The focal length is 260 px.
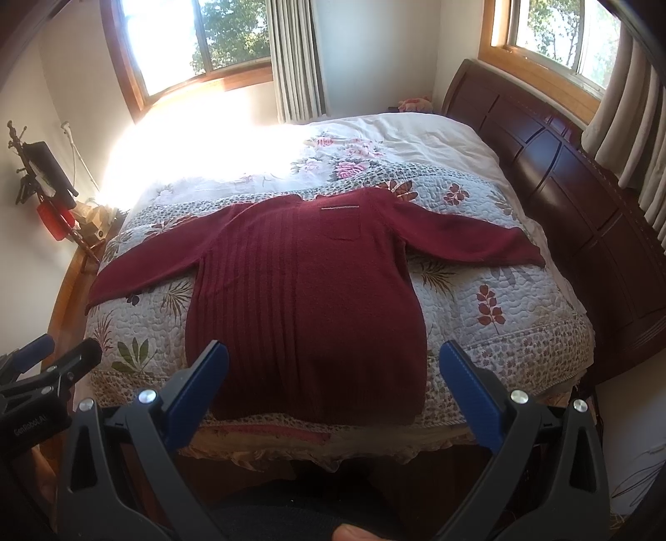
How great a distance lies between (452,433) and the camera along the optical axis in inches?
20.57

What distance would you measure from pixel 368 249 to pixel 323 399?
11.88 inches

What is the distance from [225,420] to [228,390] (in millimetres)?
147

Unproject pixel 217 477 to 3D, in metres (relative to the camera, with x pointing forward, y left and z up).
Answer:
(0.768, 0.515, -0.896)

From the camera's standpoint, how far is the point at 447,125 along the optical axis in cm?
105.7

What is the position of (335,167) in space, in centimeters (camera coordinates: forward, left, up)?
(104.4, -0.3, 45.9)

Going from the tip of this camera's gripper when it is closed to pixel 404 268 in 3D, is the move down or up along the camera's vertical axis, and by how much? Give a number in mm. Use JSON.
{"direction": "up", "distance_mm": 47}

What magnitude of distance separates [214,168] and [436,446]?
1584 mm

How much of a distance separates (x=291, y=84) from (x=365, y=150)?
3.483 ft

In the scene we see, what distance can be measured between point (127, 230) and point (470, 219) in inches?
39.65

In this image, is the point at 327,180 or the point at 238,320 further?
the point at 327,180

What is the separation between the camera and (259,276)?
47.2 cm

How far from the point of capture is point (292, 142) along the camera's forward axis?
1.232 m

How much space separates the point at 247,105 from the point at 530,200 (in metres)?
2.076

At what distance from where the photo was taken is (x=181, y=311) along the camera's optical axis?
0.474 meters

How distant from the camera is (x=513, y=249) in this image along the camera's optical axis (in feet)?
1.683

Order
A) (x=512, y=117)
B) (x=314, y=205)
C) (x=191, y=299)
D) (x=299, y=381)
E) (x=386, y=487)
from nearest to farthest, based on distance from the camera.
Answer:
1. (x=299, y=381)
2. (x=191, y=299)
3. (x=314, y=205)
4. (x=386, y=487)
5. (x=512, y=117)

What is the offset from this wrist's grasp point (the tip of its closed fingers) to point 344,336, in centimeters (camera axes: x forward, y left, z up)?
(29.4, -1.5, -6.9)

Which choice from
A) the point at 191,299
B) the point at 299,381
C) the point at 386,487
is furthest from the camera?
the point at 386,487

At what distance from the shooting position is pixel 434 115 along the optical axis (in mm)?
1122

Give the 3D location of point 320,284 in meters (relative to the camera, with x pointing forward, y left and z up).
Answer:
(0.462, 0.026, -0.020)

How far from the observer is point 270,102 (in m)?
1.708

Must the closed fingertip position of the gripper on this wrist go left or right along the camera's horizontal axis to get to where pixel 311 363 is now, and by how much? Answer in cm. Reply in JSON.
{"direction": "left", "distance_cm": 3.9}

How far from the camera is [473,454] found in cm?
78.1

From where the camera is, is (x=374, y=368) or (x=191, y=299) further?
(x=191, y=299)

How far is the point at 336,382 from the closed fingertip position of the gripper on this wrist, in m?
0.320
